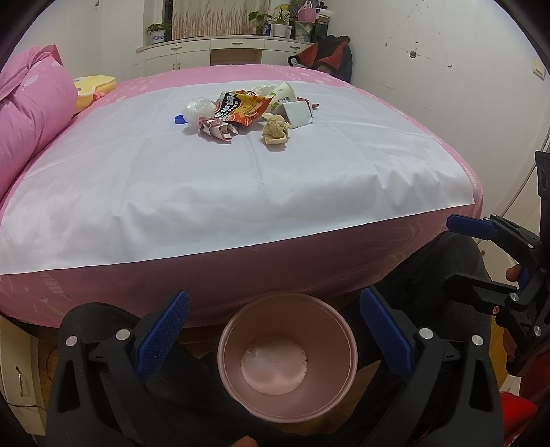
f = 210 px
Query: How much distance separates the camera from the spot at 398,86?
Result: around 122.2 centimetres
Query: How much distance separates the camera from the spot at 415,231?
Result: around 37.1 centimetres
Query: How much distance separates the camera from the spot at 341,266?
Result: around 37.9 centimetres
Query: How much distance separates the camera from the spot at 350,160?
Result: around 32.9 centimetres
